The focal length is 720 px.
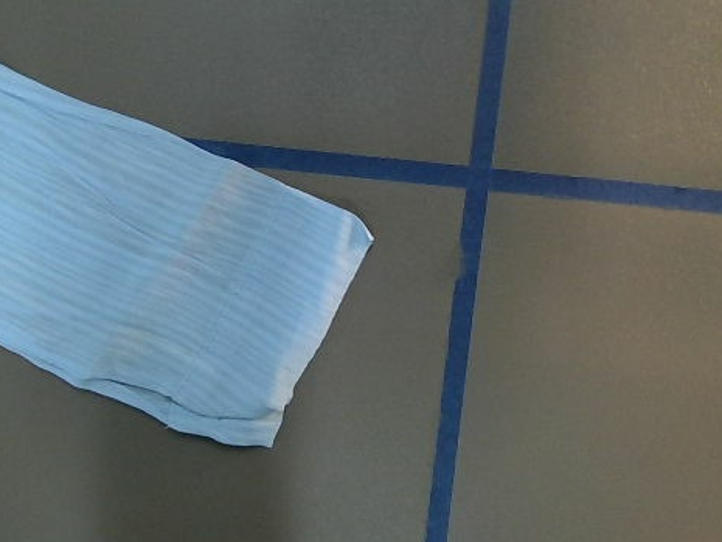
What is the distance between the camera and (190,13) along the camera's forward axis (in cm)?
32.6

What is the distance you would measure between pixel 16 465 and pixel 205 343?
10.8cm

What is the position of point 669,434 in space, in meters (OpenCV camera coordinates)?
(0.139, 0.073, 0.328)

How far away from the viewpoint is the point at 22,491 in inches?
12.75

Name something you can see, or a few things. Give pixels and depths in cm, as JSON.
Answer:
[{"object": "cuffs", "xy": [179, 309], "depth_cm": 32.1}]

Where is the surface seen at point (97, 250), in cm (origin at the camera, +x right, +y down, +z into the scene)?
(-12.0, -0.9, 32.2)

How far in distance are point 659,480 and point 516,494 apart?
6.4 cm

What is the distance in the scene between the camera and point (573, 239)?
0.328m

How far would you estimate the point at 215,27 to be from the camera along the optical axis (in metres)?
0.326

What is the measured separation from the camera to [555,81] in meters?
0.328

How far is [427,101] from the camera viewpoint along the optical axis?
0.327 metres

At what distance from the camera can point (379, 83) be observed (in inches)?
12.88

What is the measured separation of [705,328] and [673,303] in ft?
0.060

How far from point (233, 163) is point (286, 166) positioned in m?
0.024

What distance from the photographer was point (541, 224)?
0.328 metres
